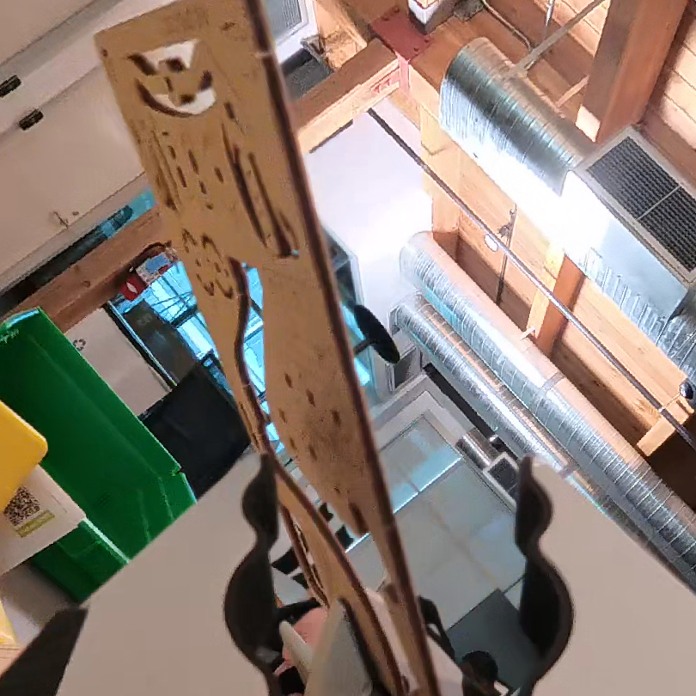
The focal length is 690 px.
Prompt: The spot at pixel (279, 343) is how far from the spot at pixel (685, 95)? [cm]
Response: 386.8 cm

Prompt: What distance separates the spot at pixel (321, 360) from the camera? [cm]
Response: 12.7 cm

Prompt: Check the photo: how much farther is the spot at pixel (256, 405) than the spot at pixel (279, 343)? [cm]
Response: 4.4 cm

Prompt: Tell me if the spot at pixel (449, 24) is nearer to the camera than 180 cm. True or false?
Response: false

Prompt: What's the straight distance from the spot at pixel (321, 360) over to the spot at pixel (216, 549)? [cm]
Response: 4.1 cm

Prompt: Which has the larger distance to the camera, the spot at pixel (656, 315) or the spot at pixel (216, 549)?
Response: the spot at pixel (656, 315)

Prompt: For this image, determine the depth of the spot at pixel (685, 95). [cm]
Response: 350.0 cm

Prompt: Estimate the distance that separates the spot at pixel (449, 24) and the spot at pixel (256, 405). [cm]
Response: 457.8 cm

